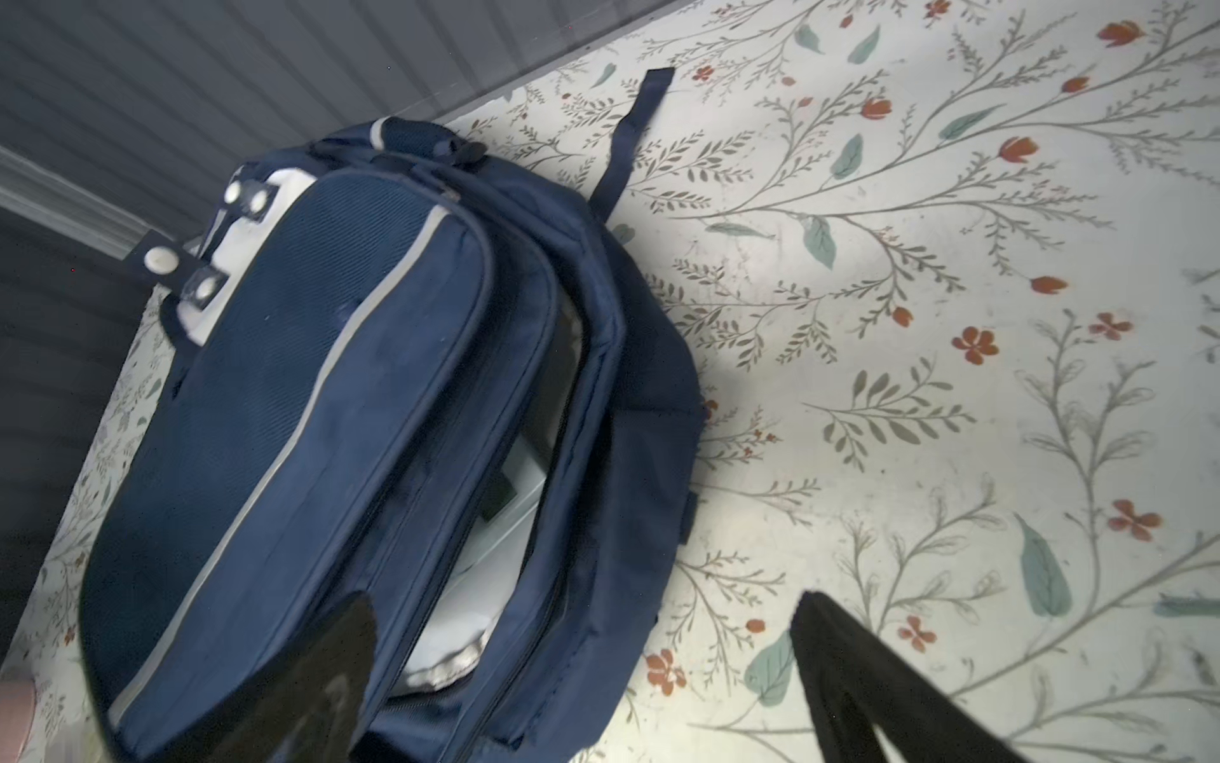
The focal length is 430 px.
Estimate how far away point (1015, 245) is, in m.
0.21
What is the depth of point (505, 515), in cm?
22.1
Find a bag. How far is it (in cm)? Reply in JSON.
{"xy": [426, 425], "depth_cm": 17.3}
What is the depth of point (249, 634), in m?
0.16
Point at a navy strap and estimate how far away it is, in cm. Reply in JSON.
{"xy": [658, 77], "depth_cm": 34.6}
